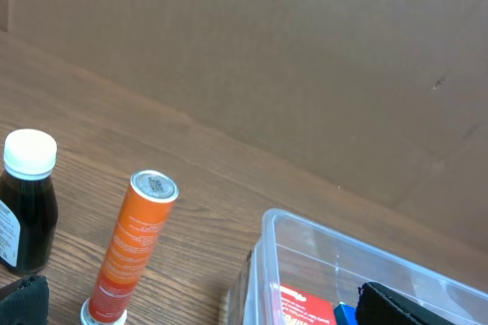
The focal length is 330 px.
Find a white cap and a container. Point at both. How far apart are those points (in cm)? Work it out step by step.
White cap: at (31, 145), depth ≈ 20.5 cm
Container: at (305, 257), depth ≈ 30.0 cm
Difference across the image ≈ 22.5 cm
Depth difference = 30.0 - 20.5 = 9.5 cm
Distance = √(difference across the image² + depth difference²) = √(22.5² + 9.5²) = 24.4 cm
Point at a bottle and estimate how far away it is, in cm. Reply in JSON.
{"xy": [24, 210], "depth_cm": 21.5}
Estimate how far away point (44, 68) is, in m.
0.542
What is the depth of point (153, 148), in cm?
47.8
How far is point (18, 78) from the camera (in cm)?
48.6
